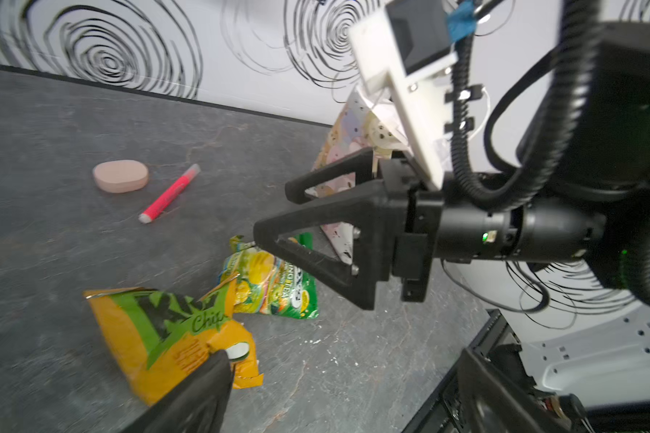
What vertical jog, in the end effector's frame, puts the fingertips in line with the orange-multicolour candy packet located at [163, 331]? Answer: down 0.12 m
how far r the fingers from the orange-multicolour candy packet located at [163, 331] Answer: 0.24 m
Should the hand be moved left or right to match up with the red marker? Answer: left
